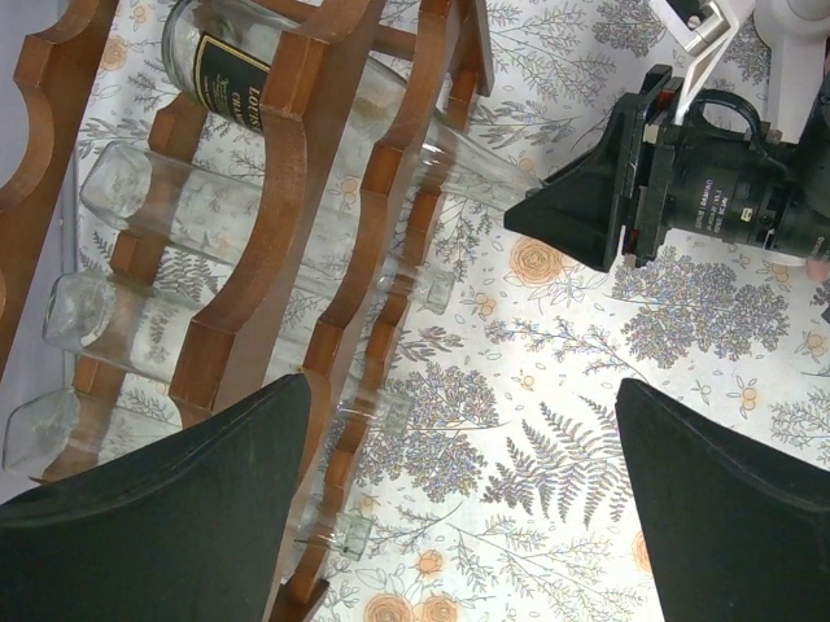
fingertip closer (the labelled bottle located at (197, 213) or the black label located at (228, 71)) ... The black label
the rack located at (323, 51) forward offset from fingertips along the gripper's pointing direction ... 10 cm
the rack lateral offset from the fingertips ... Left 5 cm
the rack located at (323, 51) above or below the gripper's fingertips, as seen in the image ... Above
